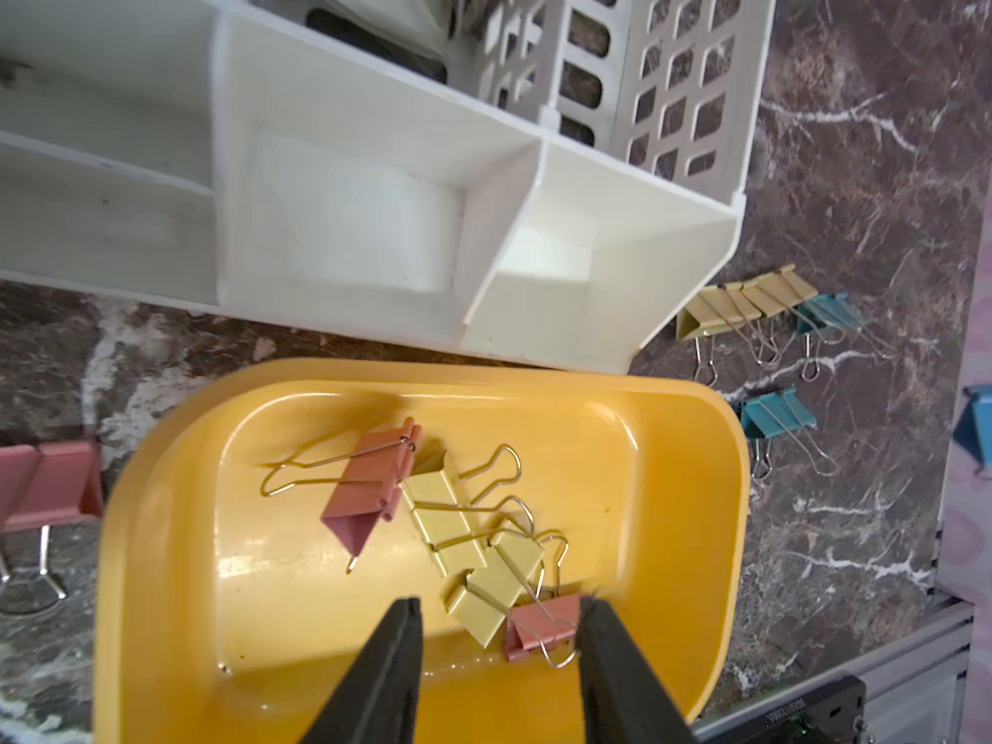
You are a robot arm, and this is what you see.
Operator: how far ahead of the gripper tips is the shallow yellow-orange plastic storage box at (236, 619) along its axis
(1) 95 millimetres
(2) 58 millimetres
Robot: (2)
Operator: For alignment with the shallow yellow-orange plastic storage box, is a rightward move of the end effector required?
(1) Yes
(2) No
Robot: (2)
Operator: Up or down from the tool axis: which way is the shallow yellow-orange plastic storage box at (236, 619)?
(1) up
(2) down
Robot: (2)
